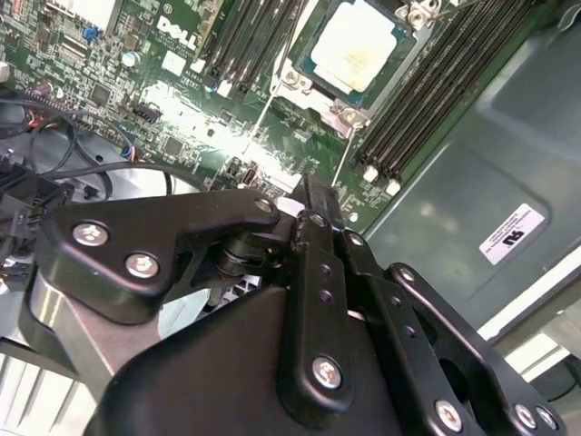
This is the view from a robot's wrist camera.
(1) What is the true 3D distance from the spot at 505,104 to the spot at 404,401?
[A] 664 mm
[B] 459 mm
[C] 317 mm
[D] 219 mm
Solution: [D] 219 mm
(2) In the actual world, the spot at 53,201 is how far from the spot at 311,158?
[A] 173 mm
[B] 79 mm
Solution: [A] 173 mm
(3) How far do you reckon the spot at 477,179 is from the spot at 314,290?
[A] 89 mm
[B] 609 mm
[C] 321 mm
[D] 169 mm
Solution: [D] 169 mm
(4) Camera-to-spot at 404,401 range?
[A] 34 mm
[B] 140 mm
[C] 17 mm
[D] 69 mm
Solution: [D] 69 mm
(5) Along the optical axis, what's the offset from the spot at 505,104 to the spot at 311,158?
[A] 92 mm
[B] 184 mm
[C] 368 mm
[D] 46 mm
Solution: [D] 46 mm
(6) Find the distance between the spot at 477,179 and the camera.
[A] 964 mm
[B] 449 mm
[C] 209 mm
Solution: [C] 209 mm
